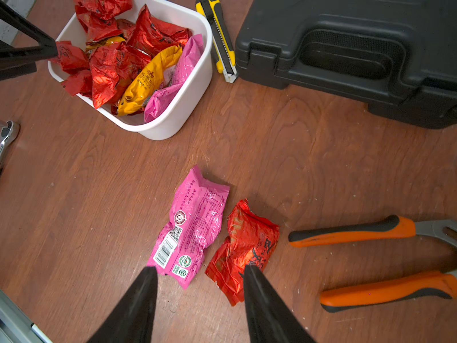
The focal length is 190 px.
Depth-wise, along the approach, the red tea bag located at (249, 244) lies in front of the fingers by 3.2 inches.
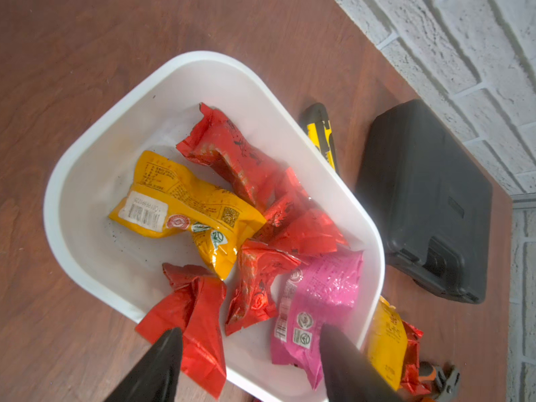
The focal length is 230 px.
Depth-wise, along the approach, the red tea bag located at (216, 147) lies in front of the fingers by 4.2 inches.
